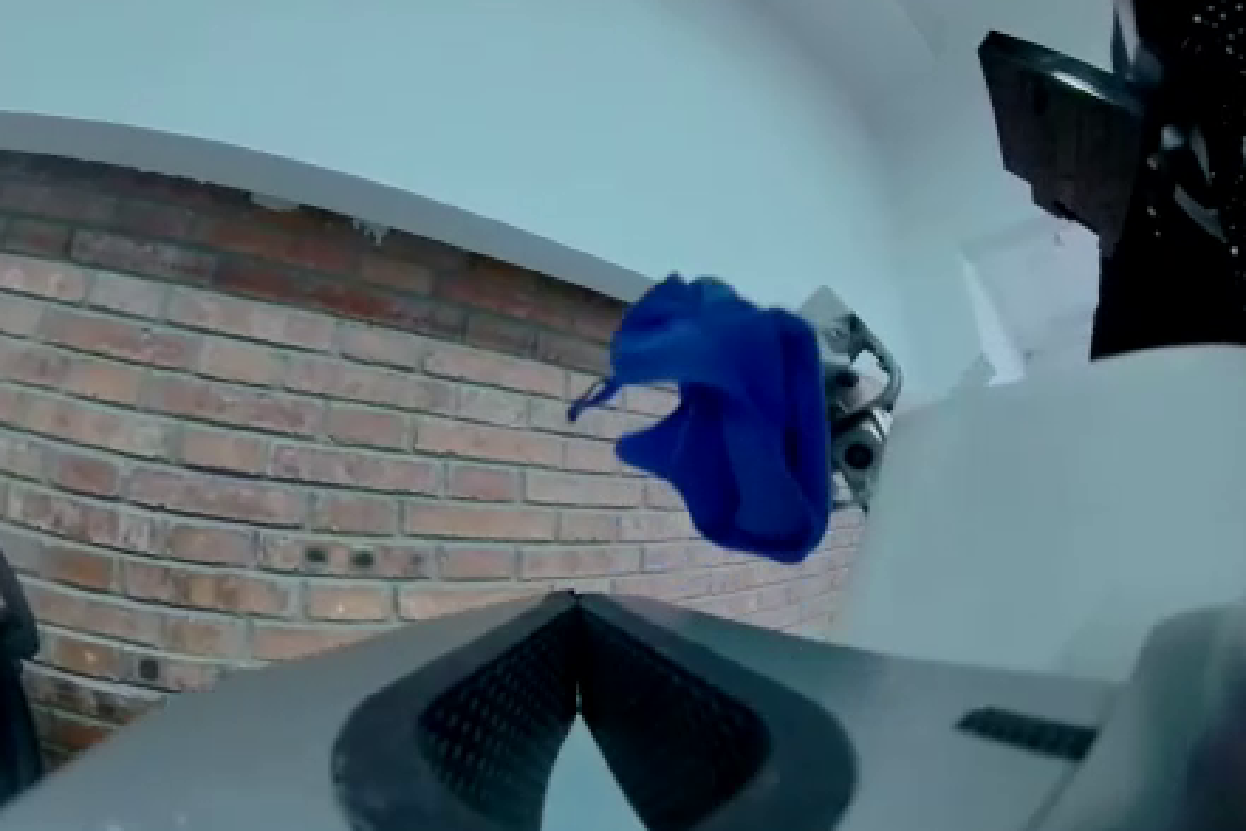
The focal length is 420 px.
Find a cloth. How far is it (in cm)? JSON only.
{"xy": [741, 448], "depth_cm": 17.5}
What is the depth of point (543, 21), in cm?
68.5
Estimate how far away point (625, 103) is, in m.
0.75
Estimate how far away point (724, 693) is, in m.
0.06
